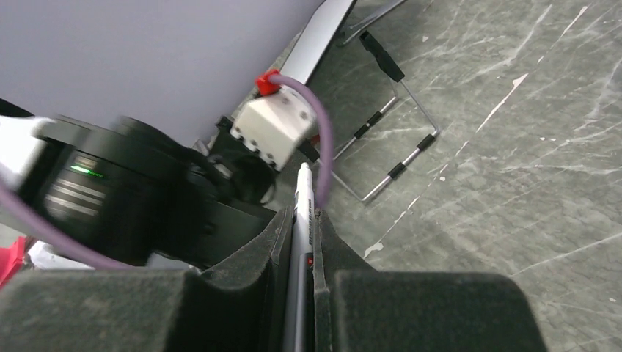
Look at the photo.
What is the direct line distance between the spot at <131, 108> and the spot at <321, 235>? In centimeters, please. 72.2 centimeters
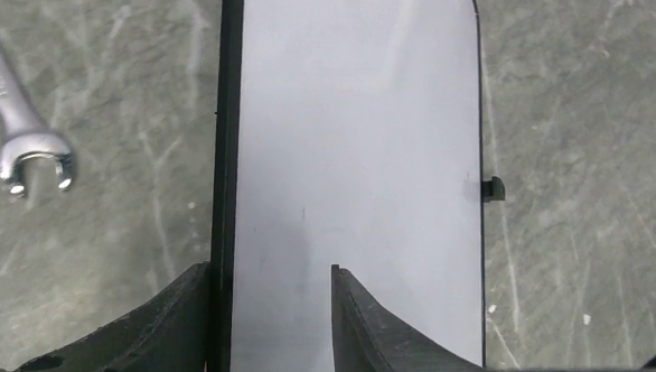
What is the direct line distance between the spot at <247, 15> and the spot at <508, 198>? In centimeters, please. 34.0 centimeters
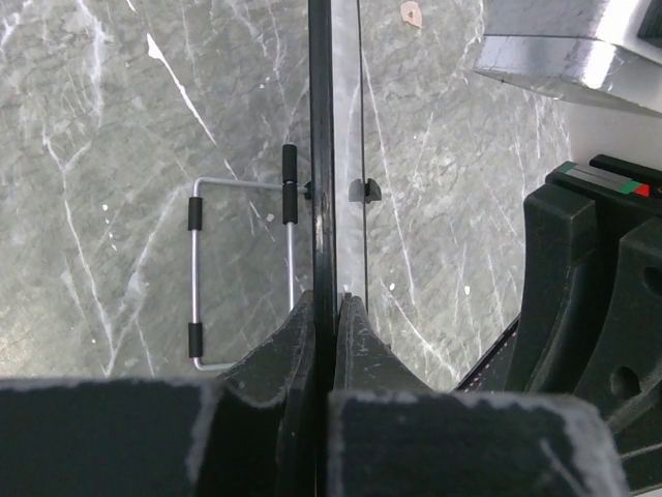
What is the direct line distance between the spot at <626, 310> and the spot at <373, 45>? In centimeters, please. 44.3 centimeters
